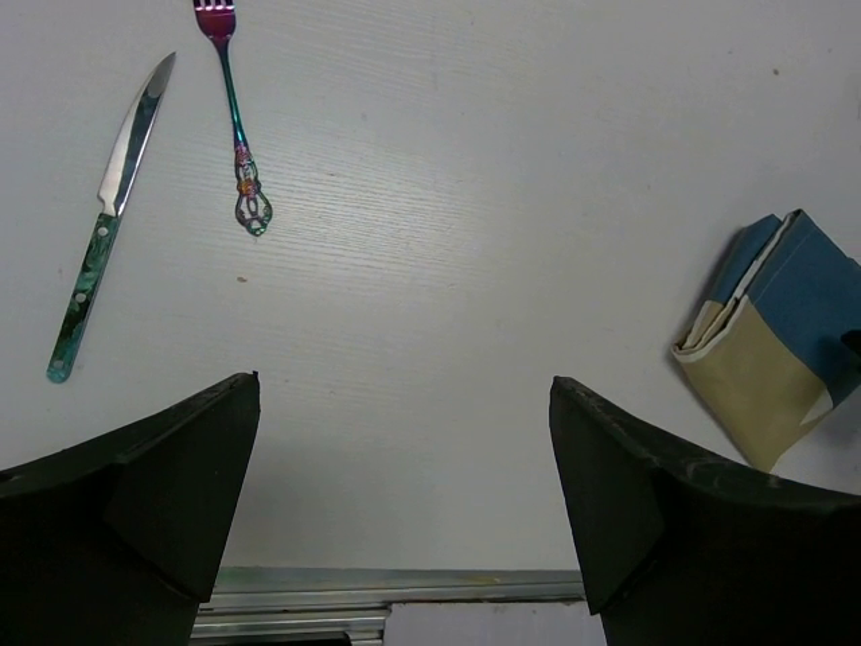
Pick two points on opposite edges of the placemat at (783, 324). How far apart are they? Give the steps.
True span: about 18.8 cm
Endpoints: (702, 400), (852, 260)
Apparent span = sqrt((852 - 702)^2 + (400 - 260)^2) = 205 px
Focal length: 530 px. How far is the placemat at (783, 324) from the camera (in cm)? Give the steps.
Distance = focal length * true span / apparent span = 530 * 18.8 / 205 = 48.6 cm
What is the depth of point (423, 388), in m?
0.416
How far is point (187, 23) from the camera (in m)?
0.364
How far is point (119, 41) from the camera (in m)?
0.354
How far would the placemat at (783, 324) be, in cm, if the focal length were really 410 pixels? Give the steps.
Distance = focal length * true span / apparent span = 410 * 18.8 / 205 = 37.6 cm
